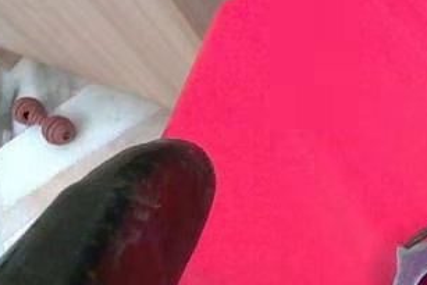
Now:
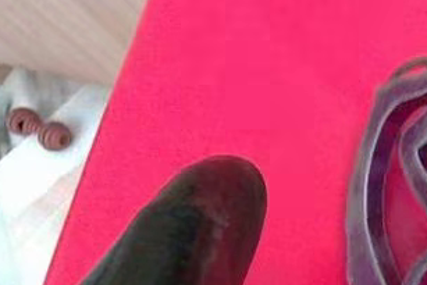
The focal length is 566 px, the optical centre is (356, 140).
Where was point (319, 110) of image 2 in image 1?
[344, 213]
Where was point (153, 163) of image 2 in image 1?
hidden
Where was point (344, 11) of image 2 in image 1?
[375, 118]
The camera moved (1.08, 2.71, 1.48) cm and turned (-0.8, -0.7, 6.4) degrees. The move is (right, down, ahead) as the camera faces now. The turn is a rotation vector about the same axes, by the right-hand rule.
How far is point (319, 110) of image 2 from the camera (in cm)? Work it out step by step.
Match in image 1: (344, 213)
Lens distortion: small
Corrected for the turn = (344, 213) rotated by (0.8, 0.7, -6.4) degrees = (359, 205)
Parallax in y = 205 - 110 = 95 px
Pixels from centre = 205 - 140 = 65 px
Depth = (focal length × move down - pixels from centre × move ahead) / parallax = (566 × 2.71 - 65 × 1.48) / 95 = (1533.86 - 96.2) / 95 = 1437.66 / 95 = 15.1 cm
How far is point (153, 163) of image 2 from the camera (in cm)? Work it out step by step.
Match in image 1: hidden, so can't triangulate
Depth ≈ 16.0 cm
